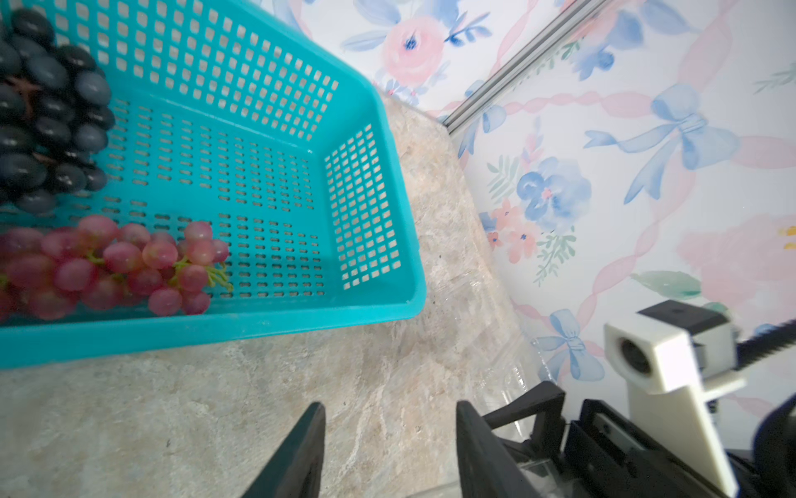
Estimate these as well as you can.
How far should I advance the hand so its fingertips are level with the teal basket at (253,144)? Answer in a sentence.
For the fingertips to be even with the teal basket at (253,144), the arm must advance 26.6cm.
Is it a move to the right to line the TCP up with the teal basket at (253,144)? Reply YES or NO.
NO.
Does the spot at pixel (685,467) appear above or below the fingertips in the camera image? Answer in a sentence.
In the camera image, the spot at pixel (685,467) is below the fingertips.
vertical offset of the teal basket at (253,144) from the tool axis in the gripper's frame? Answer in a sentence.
In end-effector coordinates, the vertical delta from the gripper's pointing axis to the teal basket at (253,144) is 5.0cm up.
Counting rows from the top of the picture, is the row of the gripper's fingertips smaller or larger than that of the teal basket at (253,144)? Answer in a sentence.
The row number is larger for the gripper's fingertips.
